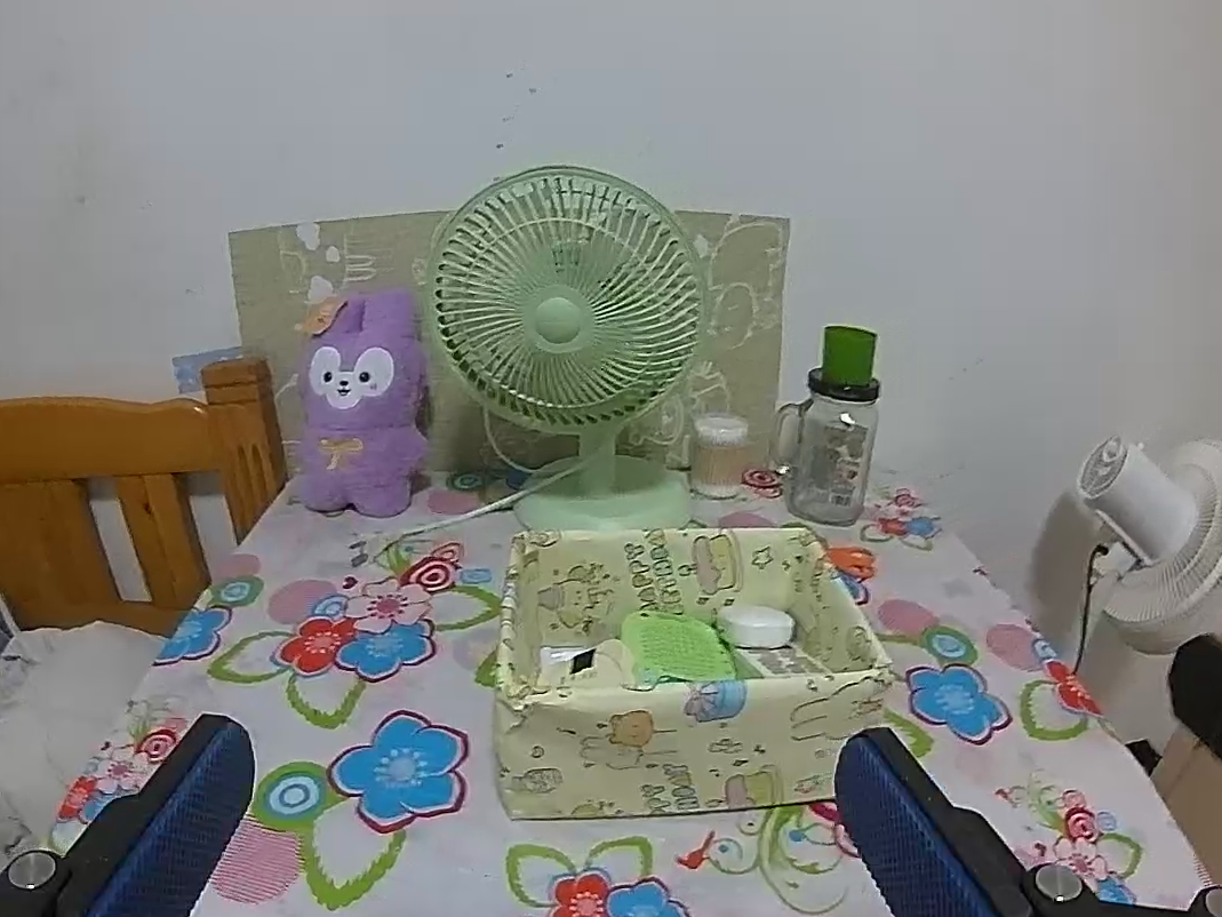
To put the purple plush toy dead centre, is aiming the camera a bit more to the right the correct fix? no
Is the green lid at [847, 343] the wrong answer to 'which is more to the right in this image, the green lid or the purple plush toy?' no
For a person facing the camera, which one is on their right, the green desk fan or the green lid? the green desk fan
